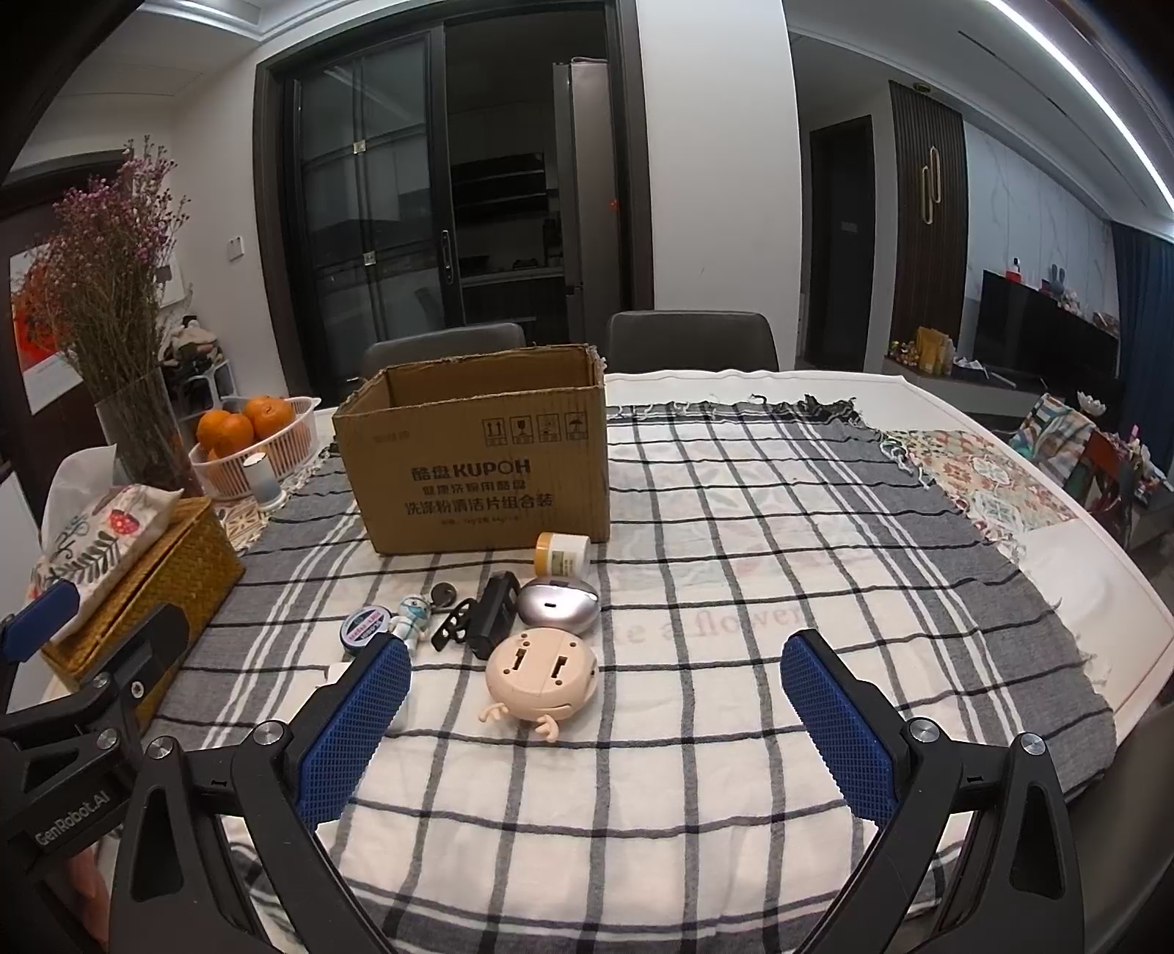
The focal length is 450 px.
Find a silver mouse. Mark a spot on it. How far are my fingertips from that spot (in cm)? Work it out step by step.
Where the fingertips would meet: at (597, 630), depth ≈ 12.9 cm
Silver mouse: at (558, 606), depth ≈ 31.5 cm
Forward = object depth - fingertip depth = 31.5 - 12.9 = 18.6 cm
Right of the fingertips ≈ -2.6 cm
Down from the fingertips ≈ 3.5 cm
Distance = √(forward² + right² + down²) = √(18.6² + (-2.6)² + 3.5²) = 19.1 cm
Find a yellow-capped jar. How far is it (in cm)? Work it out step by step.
Location: (562, 555)
Opposite edges: (534, 554), (588, 558)
Size in the image = √((588 - 534)² + (558 - 554)²) = 54 px
Physical size ≈ 4.3 cm
Depth = focal length · physical size / size in the image = 450 · 4.3 / 54 = 35.8 cm
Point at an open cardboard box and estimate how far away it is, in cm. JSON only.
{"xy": [485, 459], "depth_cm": 35.8}
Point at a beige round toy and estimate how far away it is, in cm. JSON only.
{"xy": [541, 674], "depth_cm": 25.7}
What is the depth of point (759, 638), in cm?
30.9
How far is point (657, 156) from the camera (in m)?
1.22
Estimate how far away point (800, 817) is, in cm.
19.0
